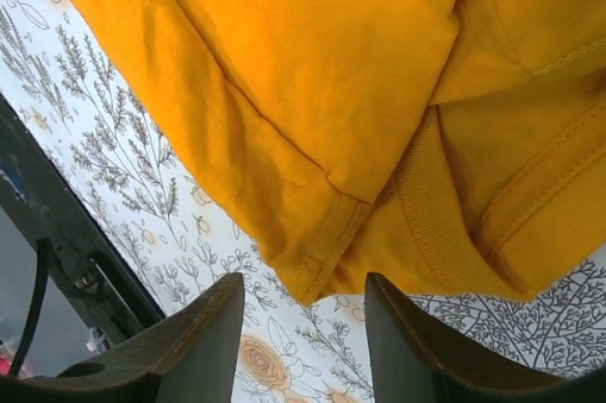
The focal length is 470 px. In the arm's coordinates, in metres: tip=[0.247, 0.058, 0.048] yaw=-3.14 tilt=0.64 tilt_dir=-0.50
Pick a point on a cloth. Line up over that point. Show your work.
Cloth: pixel (268, 49)
Going straight down, the gripper lands at: (329, 258)
Offset right in the image ~ -0.029 m
Offset up in the image ~ 0.064 m
Image right, in the arm's axes = (cos(yaw), sin(yaw)) = (cos(-3.14), sin(-3.14)) = (-1.000, -0.002)
Image up, in the arm's axes = (-sin(yaw), cos(yaw)) = (0.002, -1.000)
Move = offset right * image right + offset up * image up = -0.029 * (-1.000, -0.002) + 0.064 * (0.002, -1.000) = (0.029, -0.064) m
New position = tip + move = (0.247, 0.058) + (0.029, -0.064) = (0.276, -0.006) m
Length of the move = sqrt(0.029**2 + (-0.064)**2) = 0.070 m
Lined up before moving (within 0.02 m)? 0.070 >= 0.02, so no
